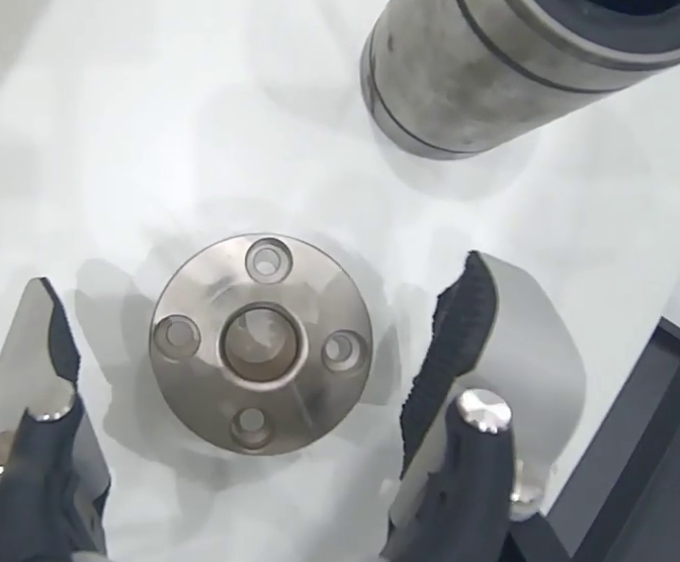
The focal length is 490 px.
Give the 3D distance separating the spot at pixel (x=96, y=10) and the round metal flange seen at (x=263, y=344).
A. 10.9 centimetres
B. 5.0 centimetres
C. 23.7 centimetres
A. 10.9 centimetres
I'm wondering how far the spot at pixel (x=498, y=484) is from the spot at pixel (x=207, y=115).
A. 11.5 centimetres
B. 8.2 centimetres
A. 11.5 centimetres
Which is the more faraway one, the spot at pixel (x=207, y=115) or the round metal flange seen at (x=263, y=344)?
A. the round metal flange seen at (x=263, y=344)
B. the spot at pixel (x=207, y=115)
B. the spot at pixel (x=207, y=115)
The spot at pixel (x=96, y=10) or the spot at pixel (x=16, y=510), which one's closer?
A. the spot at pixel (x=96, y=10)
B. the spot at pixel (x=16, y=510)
B. the spot at pixel (x=16, y=510)
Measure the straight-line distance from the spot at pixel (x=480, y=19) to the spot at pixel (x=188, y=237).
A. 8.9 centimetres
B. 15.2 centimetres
A. 8.9 centimetres
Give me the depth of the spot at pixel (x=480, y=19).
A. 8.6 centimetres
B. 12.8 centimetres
A. 8.6 centimetres
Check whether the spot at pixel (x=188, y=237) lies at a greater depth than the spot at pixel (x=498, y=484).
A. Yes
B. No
A. Yes
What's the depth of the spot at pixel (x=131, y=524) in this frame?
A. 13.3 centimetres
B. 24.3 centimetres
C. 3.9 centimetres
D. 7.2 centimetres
A. 13.3 centimetres
